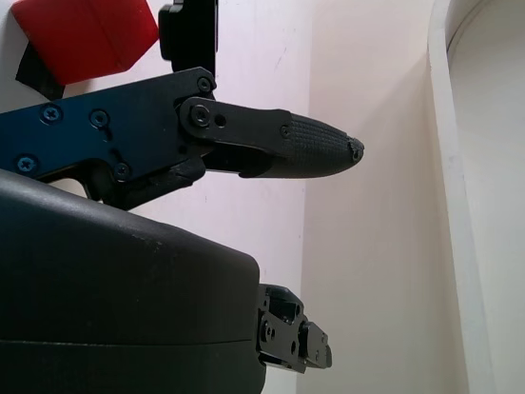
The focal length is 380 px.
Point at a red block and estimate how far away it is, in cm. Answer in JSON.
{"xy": [88, 23], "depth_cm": 18.0}
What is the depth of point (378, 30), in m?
0.872
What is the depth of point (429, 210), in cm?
70.0
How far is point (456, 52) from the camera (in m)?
0.903
